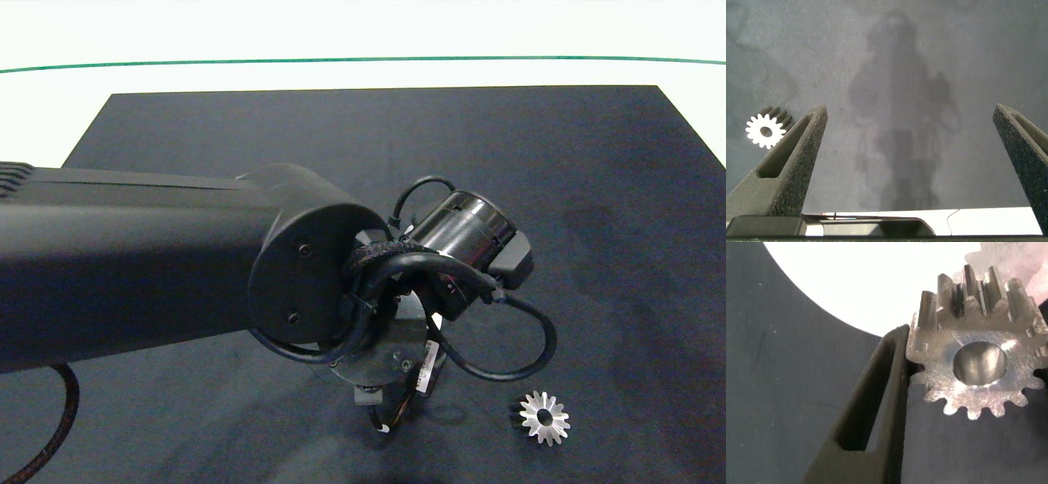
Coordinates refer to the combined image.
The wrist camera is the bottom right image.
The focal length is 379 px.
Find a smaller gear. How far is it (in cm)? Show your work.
Location: (977, 363)
Edges: (968, 266), (986, 407)
Span in pixels = sqrt((986 - 968)**2 + (407 - 266)**2) = 142 px
Real span ~ 4.4 cm
Depth = focal length * real span / span in pixels = 379 * 4.4 / 142 = 11.7 cm
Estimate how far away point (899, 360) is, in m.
0.102
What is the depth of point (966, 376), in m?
0.111
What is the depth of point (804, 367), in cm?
18.0
